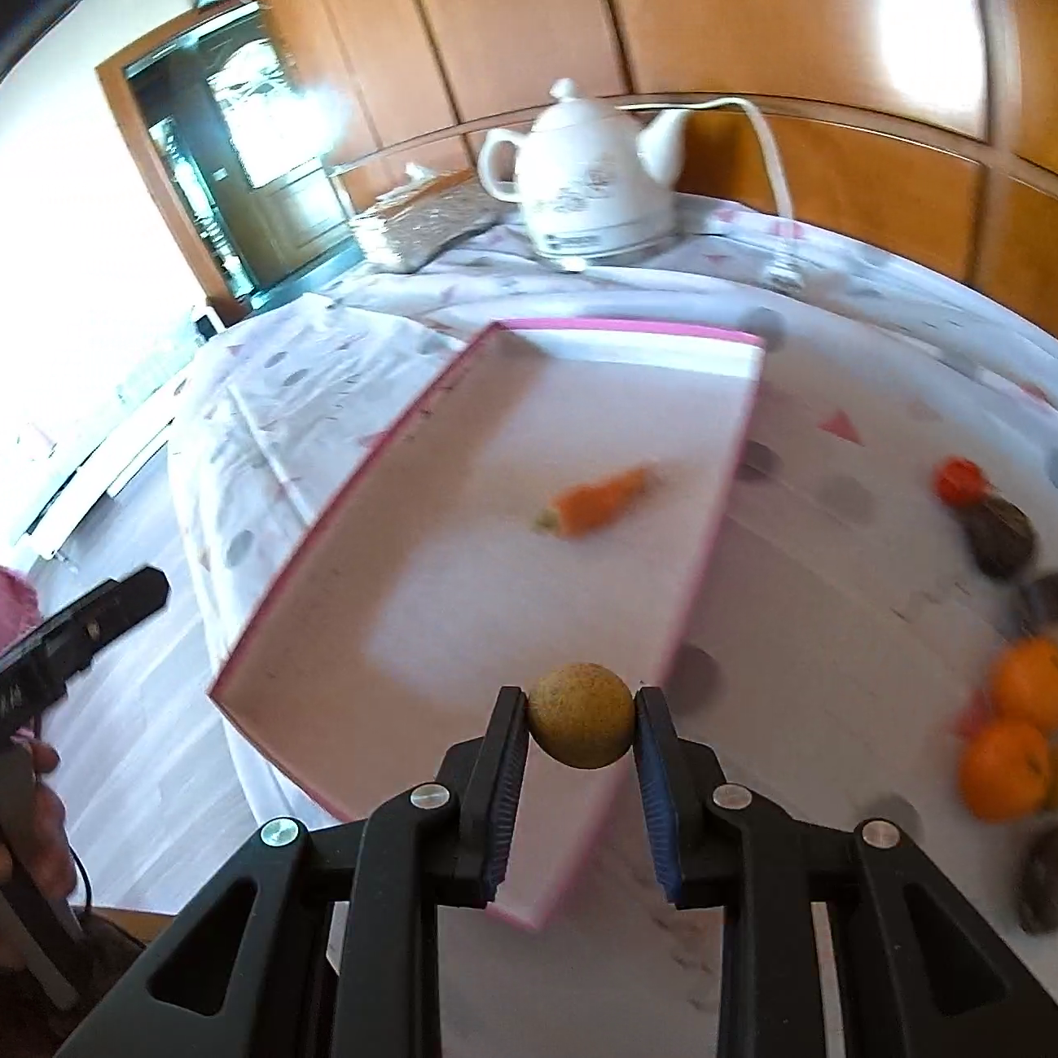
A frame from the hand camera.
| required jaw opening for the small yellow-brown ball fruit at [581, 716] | 23 mm |
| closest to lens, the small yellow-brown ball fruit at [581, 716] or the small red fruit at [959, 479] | the small yellow-brown ball fruit |
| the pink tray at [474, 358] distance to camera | 314 mm |
